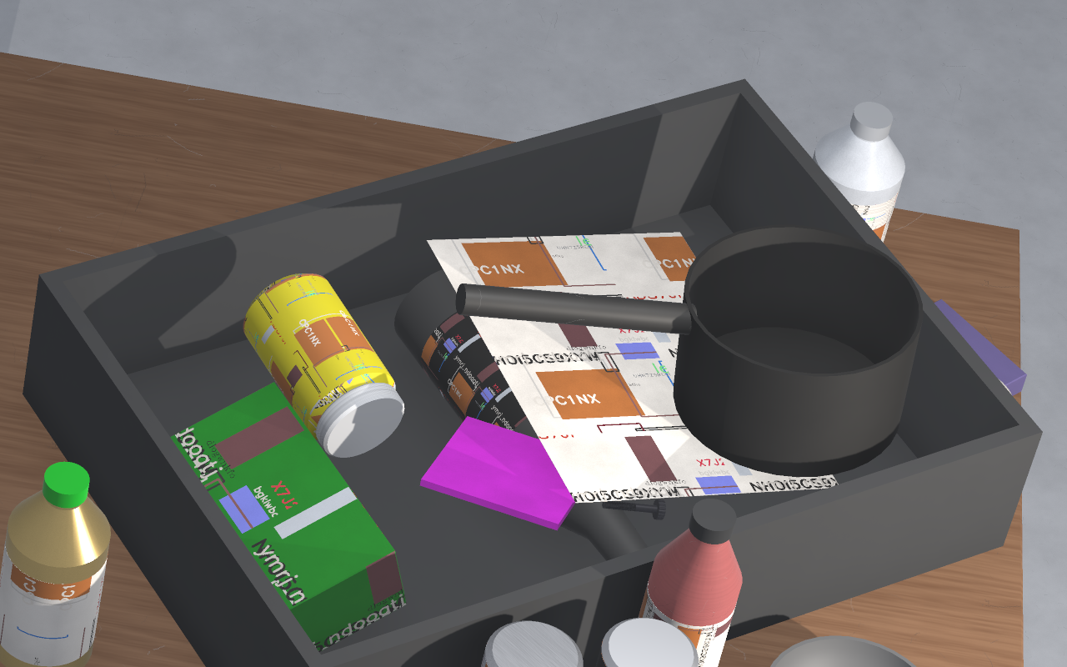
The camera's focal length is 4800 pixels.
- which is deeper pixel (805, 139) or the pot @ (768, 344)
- Pixel (805, 139).
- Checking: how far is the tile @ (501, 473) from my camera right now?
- 3.34 meters.
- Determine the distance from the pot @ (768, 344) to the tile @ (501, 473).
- 0.26 meters.
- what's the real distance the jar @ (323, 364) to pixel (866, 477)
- 0.39 meters.
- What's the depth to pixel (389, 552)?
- 3.27 meters.
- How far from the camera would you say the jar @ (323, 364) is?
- 3.32 meters.
